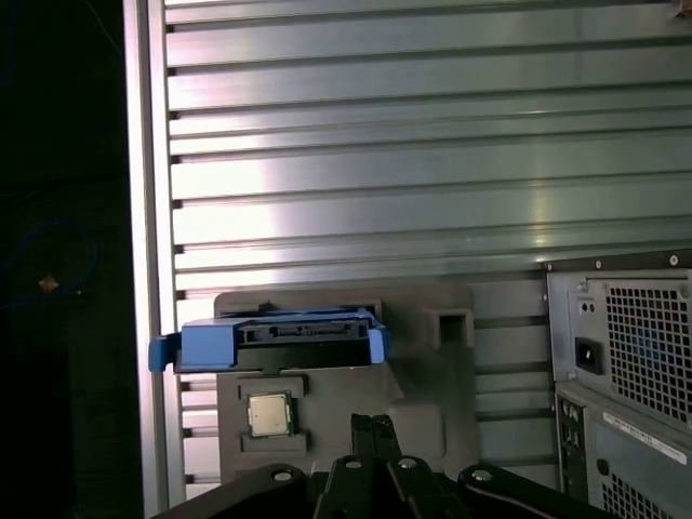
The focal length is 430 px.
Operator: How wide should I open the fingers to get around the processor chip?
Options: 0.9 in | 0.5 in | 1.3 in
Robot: 1.3 in
